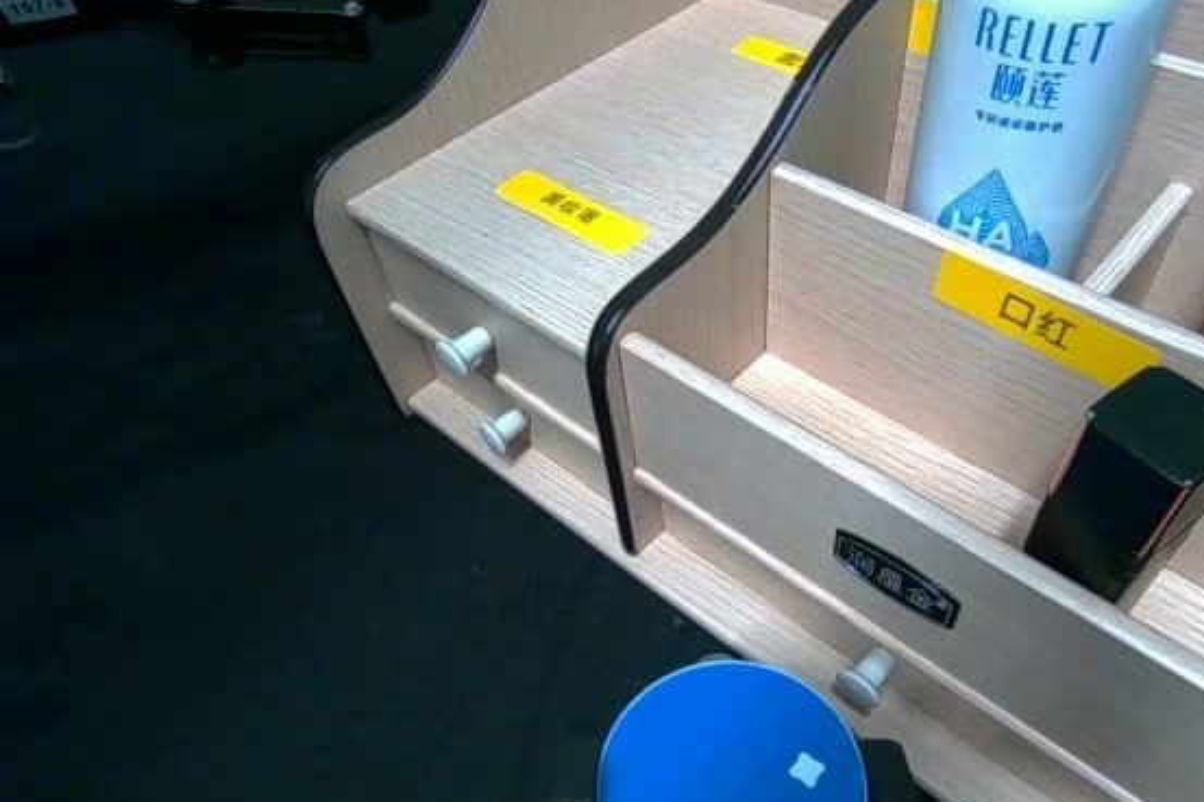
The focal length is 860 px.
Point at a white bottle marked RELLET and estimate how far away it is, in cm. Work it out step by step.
Location: (1043, 99)
Edge pixels: (929, 59), (1130, 130)
Apparent size = sqrt((1130 - 929)^2 + (130 - 59)^2) = 213 px
Actual size ≈ 4.4 cm
Depth = focal length * actual size / apparent size = 860 * 4.4 / 213 = 17.8 cm
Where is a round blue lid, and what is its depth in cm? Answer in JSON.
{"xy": [732, 798], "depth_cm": 14.9}
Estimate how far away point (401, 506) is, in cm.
28.3
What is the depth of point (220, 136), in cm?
43.3
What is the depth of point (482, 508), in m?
0.28
